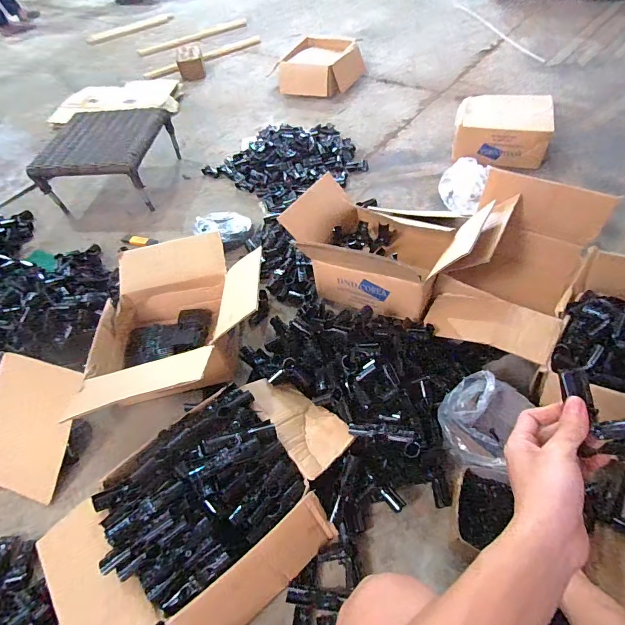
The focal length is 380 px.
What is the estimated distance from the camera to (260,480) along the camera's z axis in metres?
0.665

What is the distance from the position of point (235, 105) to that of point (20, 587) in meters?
2.149

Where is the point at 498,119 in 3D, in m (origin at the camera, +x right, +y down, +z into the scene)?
(0.703, -0.722, 1.463)

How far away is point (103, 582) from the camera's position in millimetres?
602

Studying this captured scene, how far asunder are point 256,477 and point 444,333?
0.539 metres

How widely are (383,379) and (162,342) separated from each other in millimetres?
656

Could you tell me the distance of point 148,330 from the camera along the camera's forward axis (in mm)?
1114

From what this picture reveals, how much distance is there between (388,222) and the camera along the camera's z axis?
3.809ft

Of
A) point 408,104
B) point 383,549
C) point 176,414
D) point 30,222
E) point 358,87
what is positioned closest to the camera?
point 383,549

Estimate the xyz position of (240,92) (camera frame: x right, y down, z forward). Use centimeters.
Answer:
(-39.2, -119.5, 217.2)

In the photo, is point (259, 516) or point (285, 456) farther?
point (285, 456)

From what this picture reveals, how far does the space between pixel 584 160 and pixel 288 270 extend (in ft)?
4.057

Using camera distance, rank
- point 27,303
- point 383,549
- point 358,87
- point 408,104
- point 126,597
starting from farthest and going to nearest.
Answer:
point 358,87 > point 408,104 > point 27,303 > point 383,549 > point 126,597

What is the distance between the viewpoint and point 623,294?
0.888m

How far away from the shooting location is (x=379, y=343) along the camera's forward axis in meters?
0.836

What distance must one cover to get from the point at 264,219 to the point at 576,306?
101.4 cm

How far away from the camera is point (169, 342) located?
1.090 meters

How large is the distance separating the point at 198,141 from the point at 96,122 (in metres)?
0.412

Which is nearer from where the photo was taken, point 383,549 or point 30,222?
point 383,549

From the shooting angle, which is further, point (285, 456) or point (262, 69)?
point (262, 69)

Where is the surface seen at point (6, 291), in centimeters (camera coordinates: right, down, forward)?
(-87.7, -5.5, 111.4)

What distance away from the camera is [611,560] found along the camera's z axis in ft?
2.185

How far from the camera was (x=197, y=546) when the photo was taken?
2.008 feet
